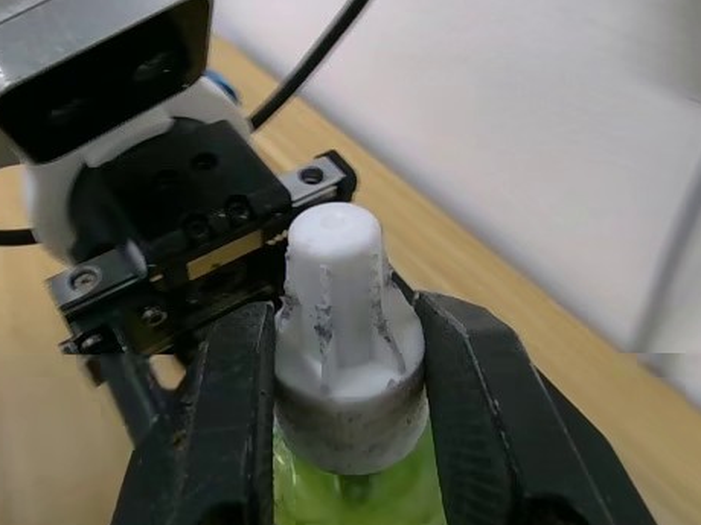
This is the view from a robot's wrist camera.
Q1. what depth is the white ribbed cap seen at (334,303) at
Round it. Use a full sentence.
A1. The range from the camera to the white ribbed cap seen at (334,303) is 8 cm.

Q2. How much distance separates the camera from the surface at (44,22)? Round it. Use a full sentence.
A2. From the viewpoint of this photo, the surface at (44,22) is 8 cm away.

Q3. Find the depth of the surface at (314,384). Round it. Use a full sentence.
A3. Along the camera's viewing axis, the surface at (314,384) is 9 cm out.

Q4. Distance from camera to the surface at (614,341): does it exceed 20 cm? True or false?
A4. True

